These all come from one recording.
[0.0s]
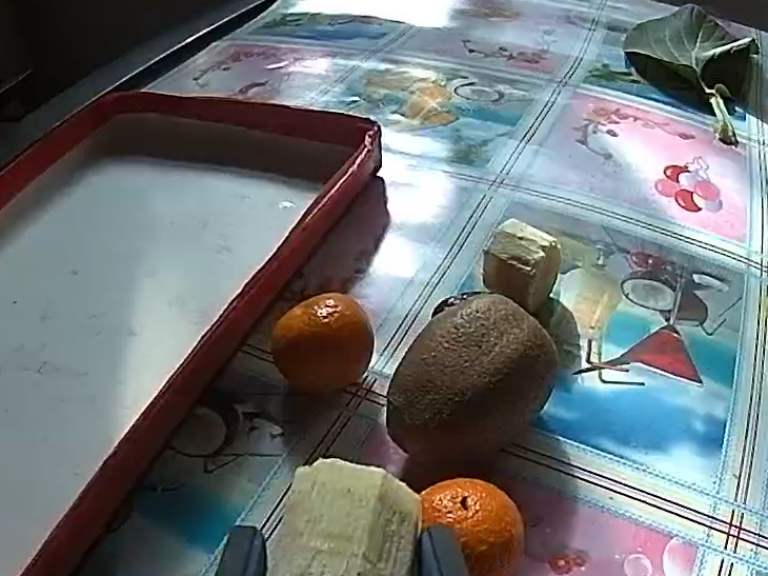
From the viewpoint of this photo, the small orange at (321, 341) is 21.5 cm away.
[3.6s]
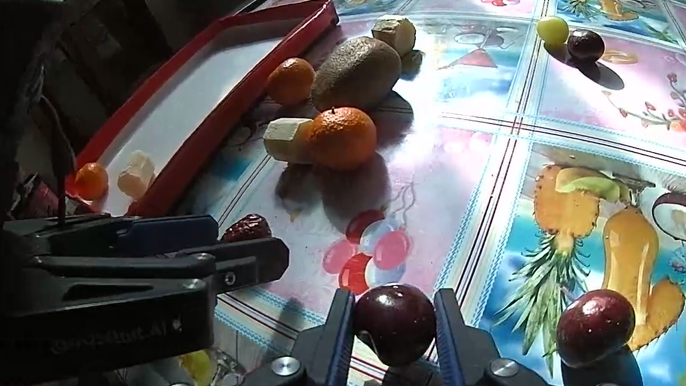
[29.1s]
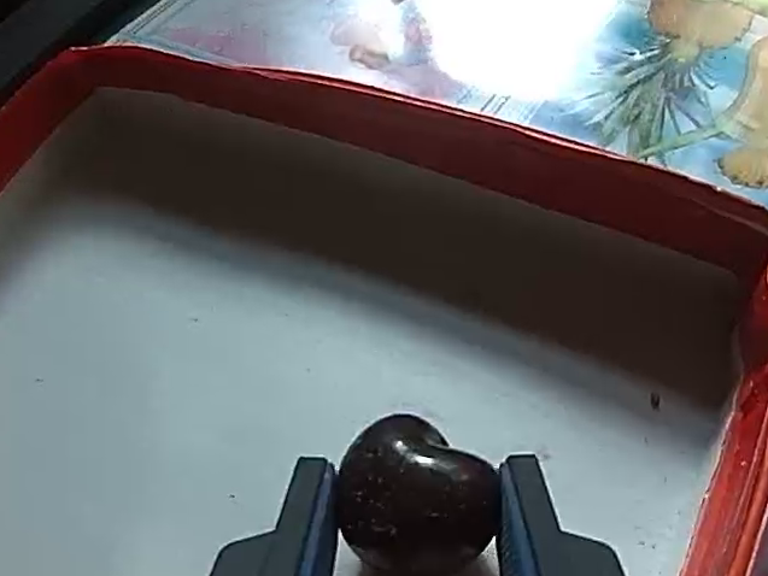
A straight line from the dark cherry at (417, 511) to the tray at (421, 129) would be 8.4 cm long.
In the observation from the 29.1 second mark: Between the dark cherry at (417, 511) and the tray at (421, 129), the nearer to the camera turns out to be the dark cherry.
